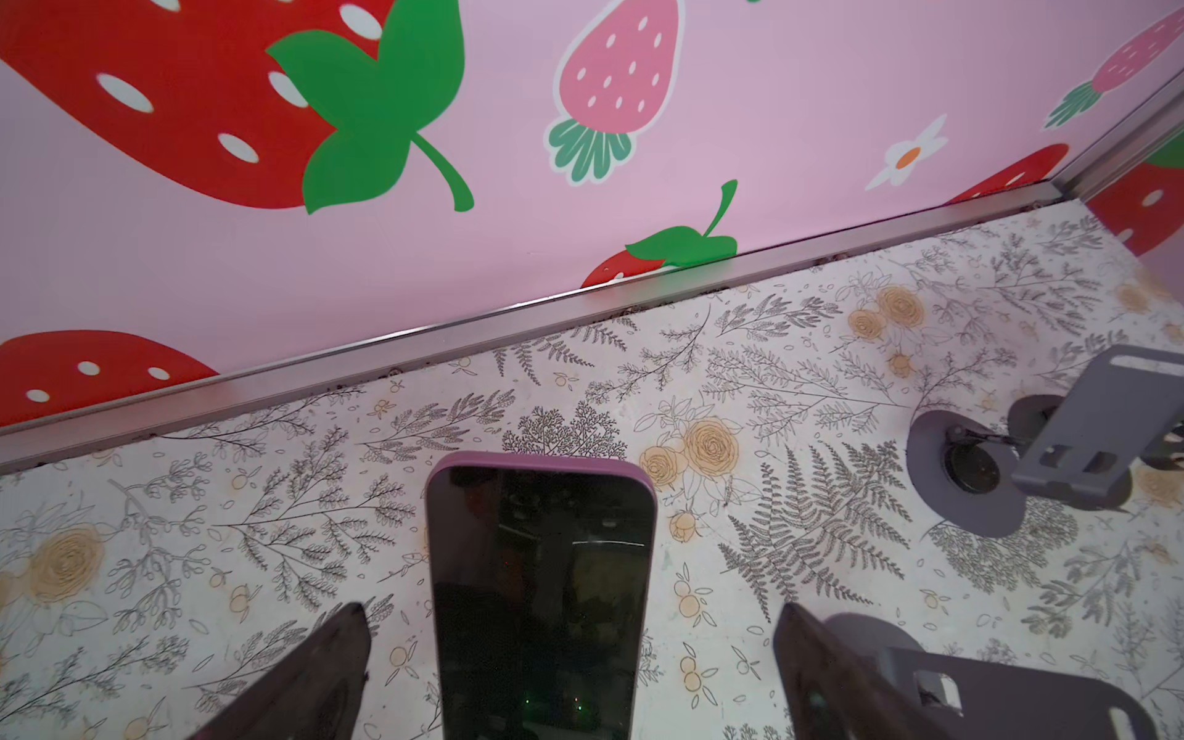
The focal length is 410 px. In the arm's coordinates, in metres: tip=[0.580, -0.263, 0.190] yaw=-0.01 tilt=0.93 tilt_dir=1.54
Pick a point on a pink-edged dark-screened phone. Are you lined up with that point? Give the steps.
Pink-edged dark-screened phone: at (540, 528)
Where the gripper would land if lowered vertically: (565, 622)
Error right in the image ≈ -0.009 m
Error up in the image ≈ 0.025 m
Image right, in the arm's axes = (cos(yaw), sin(yaw)) = (cos(-0.01), sin(-0.01)) = (1.000, -0.010)
Image up, in the arm's axes = (-sin(yaw), cos(yaw)) = (0.010, 1.000)
Move = error right × image right + error up × image up = -0.009 × (1.000, -0.010) + 0.025 × (0.010, 1.000) = (-0.009, 0.025) m
New position = tip + move = (0.580, -0.263) + (-0.009, 0.025) = (0.571, -0.238) m
Distance to move = √((-0.009)² + 0.025²) = 0.027 m
Lined up (within 0.02 m)? 0.027 ≥ 0.02, so no
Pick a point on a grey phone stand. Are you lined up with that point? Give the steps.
Grey phone stand: at (968, 484)
Where the gripper would land if lowered vertically: (565, 622)
Error right in the image ≈ 0.283 m
Error up in the image ≈ 0.075 m
Image right, in the arm's axes = (cos(yaw), sin(yaw)) = (cos(-0.01), sin(-0.01)) = (1.000, -0.010)
Image up, in the arm's axes = (-sin(yaw), cos(yaw)) = (0.010, 1.000)
Move = error right × image right + error up × image up = 0.283 × (1.000, -0.010) + 0.075 × (0.010, 1.000) = (0.284, 0.072) m
New position = tip + move = (0.580, -0.263) + (0.284, 0.072) = (0.864, -0.191) m
Distance to move = √(0.284² + 0.072²) = 0.293 m
Lined up (within 0.02 m)? 0.293 ≥ 0.02, so no
